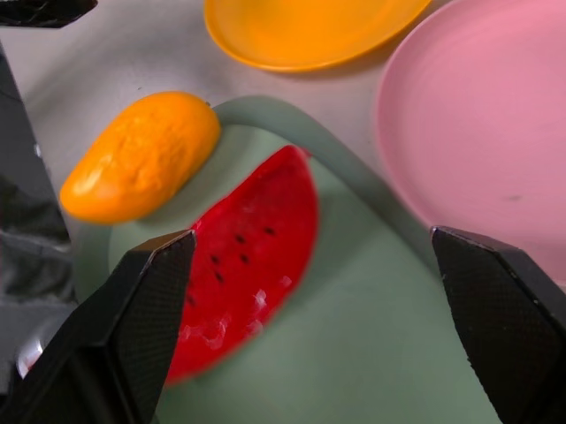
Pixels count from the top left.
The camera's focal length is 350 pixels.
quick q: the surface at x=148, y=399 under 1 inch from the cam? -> no
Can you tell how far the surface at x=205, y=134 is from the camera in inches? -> approx. 9.2 inches
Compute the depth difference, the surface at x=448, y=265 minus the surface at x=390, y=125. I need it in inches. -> approx. -5.1 inches
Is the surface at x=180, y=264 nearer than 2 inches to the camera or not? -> no
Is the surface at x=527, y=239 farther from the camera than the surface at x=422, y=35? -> no
